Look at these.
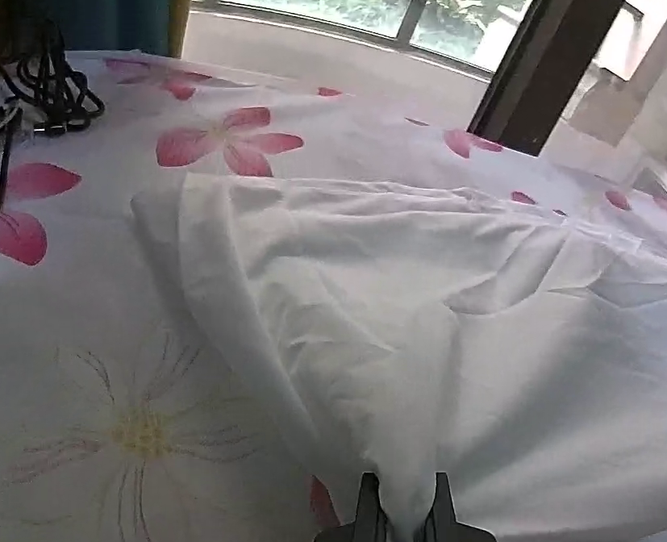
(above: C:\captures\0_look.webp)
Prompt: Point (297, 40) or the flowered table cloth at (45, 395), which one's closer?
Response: The flowered table cloth at (45, 395).

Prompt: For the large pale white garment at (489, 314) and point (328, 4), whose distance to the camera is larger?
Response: Point (328, 4).

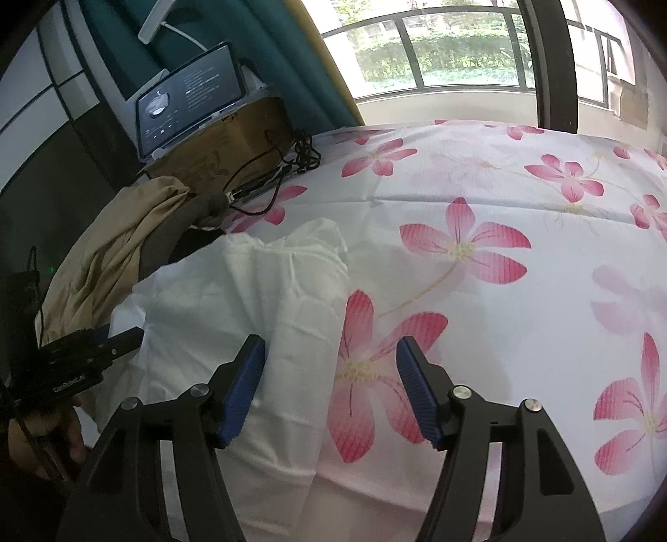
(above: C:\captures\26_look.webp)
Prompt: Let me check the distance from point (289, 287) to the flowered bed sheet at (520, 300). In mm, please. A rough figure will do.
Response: ~146 mm.

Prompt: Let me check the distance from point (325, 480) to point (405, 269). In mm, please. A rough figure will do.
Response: ~153 mm.

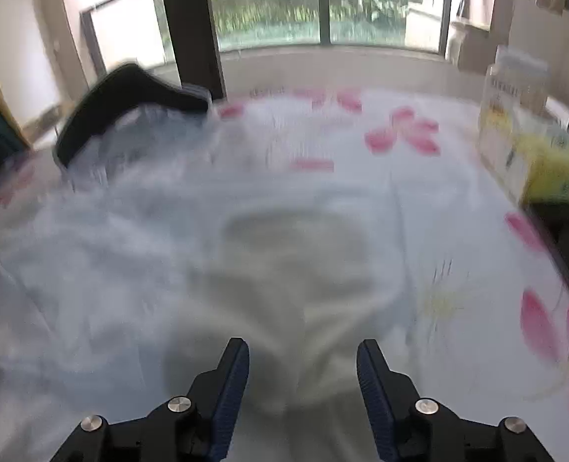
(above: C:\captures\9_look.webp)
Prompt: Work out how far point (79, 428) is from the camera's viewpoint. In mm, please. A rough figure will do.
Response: ~59 mm.

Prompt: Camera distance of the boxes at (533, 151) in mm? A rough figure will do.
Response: ~190 mm.

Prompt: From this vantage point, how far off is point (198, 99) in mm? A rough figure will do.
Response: ~339 mm.

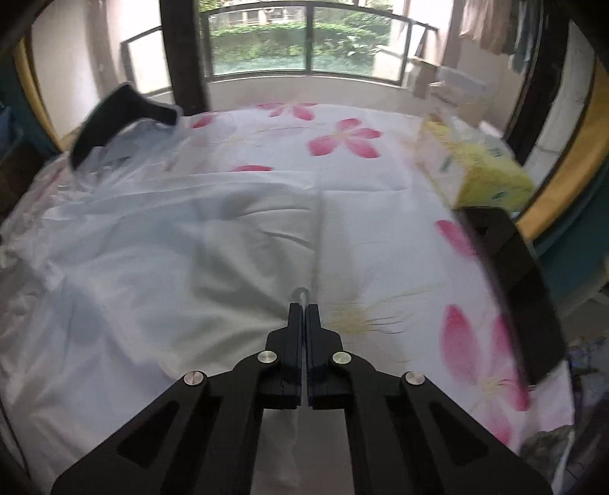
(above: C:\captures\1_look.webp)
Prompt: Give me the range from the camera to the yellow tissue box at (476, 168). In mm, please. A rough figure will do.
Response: ~146 mm.

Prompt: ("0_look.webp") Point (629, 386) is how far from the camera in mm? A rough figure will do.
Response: ~165 mm.

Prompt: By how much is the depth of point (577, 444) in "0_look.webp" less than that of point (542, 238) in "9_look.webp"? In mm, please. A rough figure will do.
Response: 46 mm.

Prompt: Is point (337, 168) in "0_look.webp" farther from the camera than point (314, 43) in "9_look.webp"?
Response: No.

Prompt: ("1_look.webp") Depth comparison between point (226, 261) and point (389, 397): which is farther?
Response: Point (226, 261).

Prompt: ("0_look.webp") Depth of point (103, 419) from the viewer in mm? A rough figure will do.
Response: ~145 mm.

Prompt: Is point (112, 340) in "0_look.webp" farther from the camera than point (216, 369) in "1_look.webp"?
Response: Yes.

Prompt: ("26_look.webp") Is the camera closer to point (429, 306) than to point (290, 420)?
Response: No.

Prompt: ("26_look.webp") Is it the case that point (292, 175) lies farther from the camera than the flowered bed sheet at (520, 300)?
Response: Yes.

